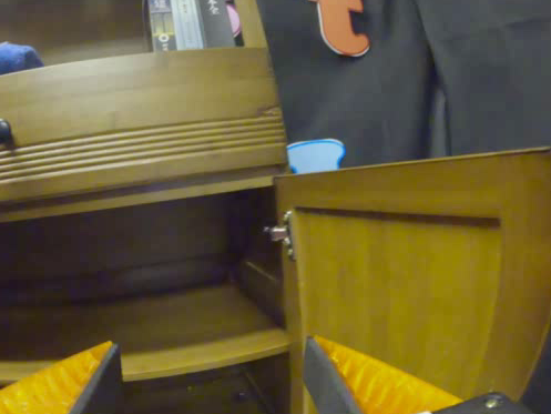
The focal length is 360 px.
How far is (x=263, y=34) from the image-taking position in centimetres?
39.6

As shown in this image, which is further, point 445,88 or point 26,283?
point 445,88

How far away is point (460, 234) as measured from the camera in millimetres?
175

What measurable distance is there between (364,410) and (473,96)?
1.082m

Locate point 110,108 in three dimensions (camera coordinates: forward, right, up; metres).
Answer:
(0.305, -0.156, 0.109)

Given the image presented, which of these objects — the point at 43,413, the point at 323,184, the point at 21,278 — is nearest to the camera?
the point at 43,413

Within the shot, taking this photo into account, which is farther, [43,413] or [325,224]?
[325,224]

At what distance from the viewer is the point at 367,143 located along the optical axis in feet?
3.104

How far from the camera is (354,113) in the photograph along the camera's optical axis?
0.944m

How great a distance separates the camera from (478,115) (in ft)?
2.933

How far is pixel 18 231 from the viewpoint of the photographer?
580mm

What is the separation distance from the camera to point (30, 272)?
594 millimetres

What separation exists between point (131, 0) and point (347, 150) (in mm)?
690

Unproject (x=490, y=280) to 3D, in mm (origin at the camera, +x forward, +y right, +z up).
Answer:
(158, 114, -42)

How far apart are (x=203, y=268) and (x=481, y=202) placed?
0.649 m

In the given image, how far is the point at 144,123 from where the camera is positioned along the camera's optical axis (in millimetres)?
316

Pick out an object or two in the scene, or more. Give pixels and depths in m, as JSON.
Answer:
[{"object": "wooden shoe cabinet", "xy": [49, 125], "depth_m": 0.283}, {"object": "dark knob", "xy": [0, 132], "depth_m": 0.251}]
